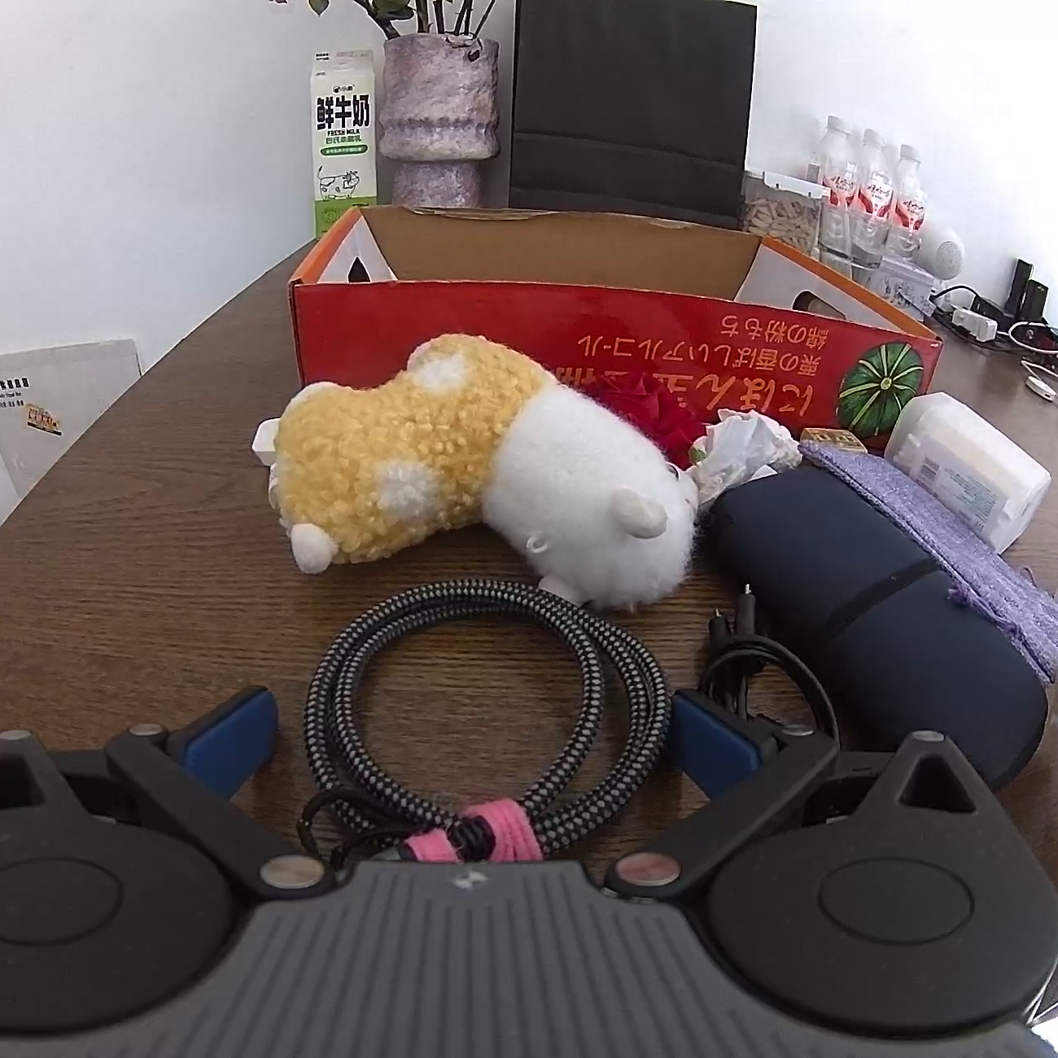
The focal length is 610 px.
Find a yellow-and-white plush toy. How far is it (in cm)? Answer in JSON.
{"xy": [478, 465], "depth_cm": 18.7}
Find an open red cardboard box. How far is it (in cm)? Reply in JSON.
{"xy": [608, 343], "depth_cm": 24.2}
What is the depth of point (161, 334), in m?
0.815
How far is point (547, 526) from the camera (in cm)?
17.5
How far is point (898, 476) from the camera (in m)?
0.241
